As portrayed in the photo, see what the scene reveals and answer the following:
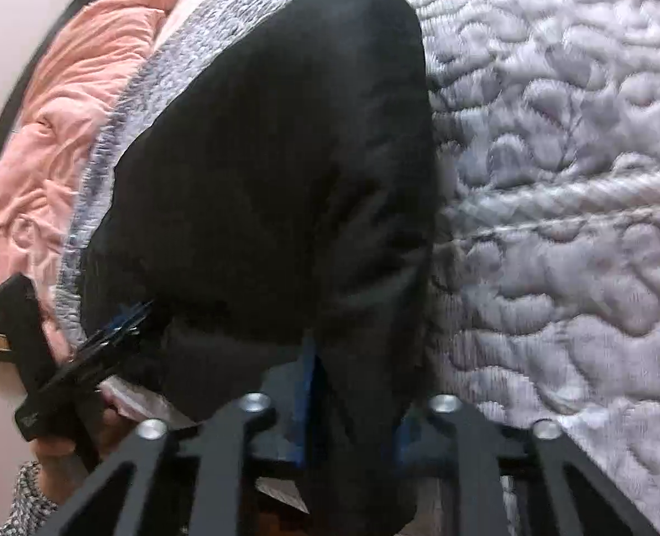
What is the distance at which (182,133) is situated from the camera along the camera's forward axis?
14.1 centimetres

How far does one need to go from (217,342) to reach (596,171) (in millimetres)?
203

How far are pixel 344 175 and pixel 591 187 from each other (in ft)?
0.311

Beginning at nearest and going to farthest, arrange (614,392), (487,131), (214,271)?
1. (614,392)
2. (487,131)
3. (214,271)

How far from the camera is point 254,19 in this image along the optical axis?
287 millimetres

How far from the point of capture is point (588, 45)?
0.092m

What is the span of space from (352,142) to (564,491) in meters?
0.106

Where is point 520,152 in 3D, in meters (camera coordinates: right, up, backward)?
(0.077, 0.047, -0.117)

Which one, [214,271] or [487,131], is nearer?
[487,131]

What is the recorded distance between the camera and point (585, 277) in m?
0.100

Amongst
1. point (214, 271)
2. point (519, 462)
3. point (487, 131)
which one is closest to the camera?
point (519, 462)

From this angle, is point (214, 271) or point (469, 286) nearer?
point (469, 286)

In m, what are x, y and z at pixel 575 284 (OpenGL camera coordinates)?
(0.091, -0.007, -0.102)

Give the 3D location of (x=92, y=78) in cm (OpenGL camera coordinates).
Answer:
(-75.4, 57.6, -73.7)

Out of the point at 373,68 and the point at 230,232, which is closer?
the point at 373,68

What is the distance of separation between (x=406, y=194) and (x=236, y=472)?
86 millimetres

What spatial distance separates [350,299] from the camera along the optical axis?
102 millimetres

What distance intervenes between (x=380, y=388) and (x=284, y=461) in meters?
0.041

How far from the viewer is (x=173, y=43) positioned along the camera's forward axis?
1.884ft

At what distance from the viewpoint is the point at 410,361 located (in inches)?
4.05

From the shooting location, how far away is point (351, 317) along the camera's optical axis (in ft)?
0.333

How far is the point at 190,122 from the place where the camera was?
136mm

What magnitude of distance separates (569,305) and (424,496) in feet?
0.343
